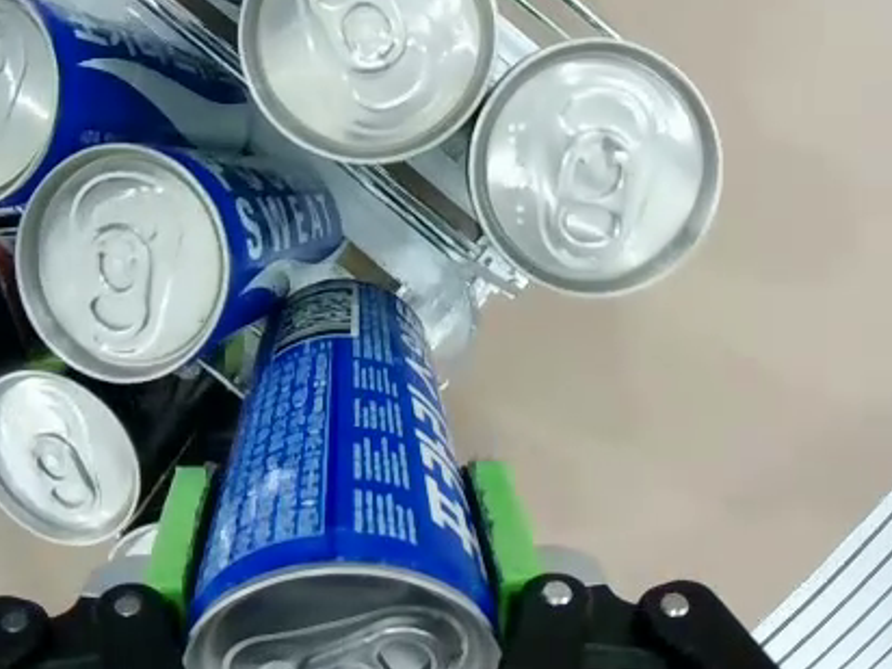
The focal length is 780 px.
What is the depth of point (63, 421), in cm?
19.3
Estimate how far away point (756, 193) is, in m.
0.279
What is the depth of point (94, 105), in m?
0.168
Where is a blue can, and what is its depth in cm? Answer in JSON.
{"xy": [156, 252], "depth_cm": 15.9}
